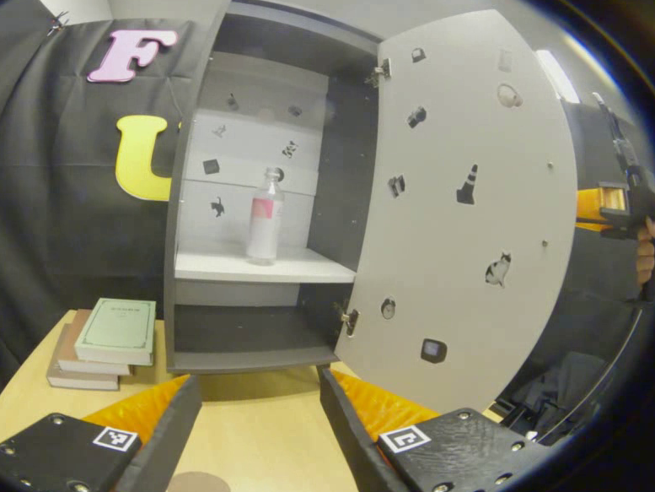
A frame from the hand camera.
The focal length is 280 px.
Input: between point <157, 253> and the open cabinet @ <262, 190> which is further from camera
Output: point <157, 253>
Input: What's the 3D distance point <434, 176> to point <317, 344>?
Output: 48.7 centimetres
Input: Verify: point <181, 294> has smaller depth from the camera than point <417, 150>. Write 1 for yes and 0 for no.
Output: 0
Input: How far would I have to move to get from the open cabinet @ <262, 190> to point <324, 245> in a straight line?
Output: 26.5 centimetres
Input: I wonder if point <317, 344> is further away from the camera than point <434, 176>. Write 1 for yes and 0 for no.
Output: 1
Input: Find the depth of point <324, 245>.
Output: 70.5 centimetres
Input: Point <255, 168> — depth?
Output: 67.9 centimetres
